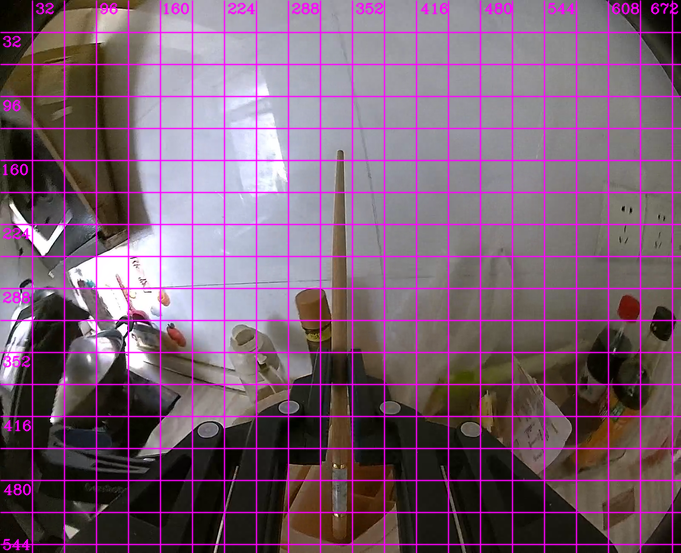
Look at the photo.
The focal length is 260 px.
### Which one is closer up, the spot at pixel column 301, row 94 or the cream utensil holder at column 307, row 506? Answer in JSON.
{"estimate": "cream utensil holder at column 307, row 506"}

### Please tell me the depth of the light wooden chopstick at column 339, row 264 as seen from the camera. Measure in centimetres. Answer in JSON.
{"estimate_cm": 14.1}

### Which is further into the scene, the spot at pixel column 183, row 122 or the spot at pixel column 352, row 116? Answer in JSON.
{"estimate": "spot at pixel column 183, row 122"}

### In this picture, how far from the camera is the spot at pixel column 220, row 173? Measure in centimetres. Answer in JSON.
{"estimate_cm": 26.6}

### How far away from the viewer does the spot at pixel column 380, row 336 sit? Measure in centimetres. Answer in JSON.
{"estimate_cm": 31.6}

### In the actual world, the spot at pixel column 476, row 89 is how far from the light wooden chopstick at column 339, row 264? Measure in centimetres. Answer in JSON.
{"estimate_cm": 20.2}

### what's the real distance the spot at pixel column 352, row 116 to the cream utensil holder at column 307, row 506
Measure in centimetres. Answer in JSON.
{"estimate_cm": 29.9}

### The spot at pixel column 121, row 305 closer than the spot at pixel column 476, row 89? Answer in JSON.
{"estimate": false}

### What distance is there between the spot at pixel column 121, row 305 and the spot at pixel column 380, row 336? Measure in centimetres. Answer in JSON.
{"estimate_cm": 64.0}

